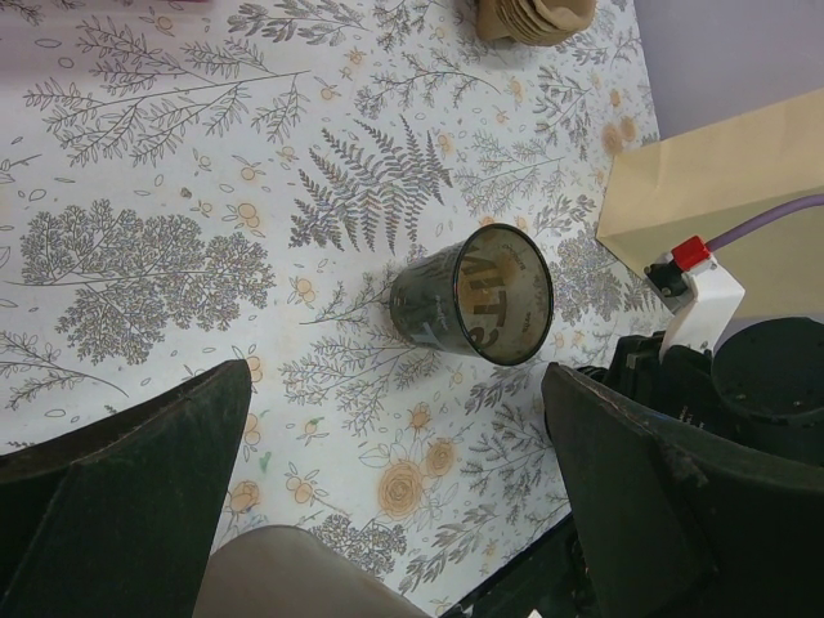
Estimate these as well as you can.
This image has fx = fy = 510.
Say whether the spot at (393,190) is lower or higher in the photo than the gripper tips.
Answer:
higher
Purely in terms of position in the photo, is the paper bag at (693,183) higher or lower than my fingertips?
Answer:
higher
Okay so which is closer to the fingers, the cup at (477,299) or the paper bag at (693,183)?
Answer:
the cup
